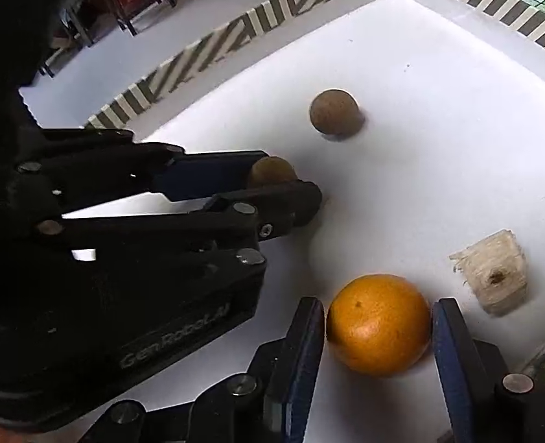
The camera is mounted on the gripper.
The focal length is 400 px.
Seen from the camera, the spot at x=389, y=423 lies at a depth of 11.8 cm.
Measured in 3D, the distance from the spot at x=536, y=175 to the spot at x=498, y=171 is 1.8 cm.
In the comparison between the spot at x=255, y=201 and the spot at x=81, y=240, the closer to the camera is the spot at x=81, y=240.
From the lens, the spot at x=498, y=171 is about 14.8 cm away.
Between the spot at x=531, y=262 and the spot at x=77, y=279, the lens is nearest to the spot at x=77, y=279.
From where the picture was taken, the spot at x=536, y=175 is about 14.0 cm away.
